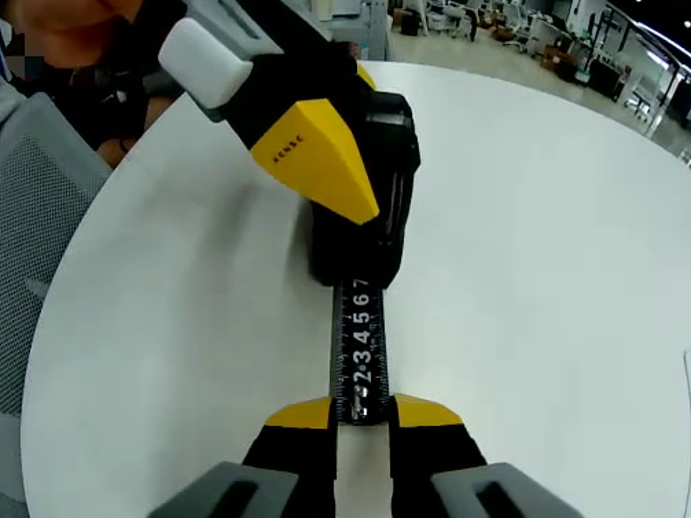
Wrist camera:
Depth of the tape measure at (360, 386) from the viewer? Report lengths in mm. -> About 115 millimetres
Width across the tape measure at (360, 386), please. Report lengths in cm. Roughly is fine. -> About 2 centimetres
